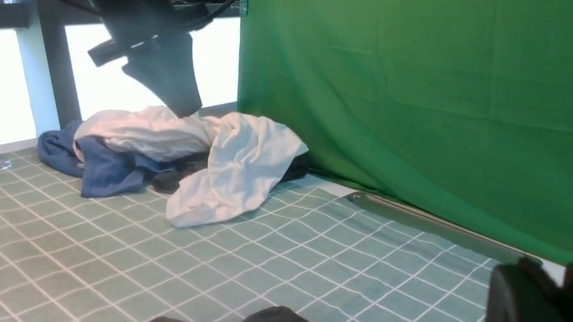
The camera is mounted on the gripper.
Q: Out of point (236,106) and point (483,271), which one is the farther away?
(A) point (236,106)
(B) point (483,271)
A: A
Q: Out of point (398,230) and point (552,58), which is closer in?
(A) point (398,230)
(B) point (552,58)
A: B
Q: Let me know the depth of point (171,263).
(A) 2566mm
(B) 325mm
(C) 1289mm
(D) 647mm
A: D
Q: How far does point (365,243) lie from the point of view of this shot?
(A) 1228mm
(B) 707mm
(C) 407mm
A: B
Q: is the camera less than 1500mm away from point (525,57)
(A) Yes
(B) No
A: A
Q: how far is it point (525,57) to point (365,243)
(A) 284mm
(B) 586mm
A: A
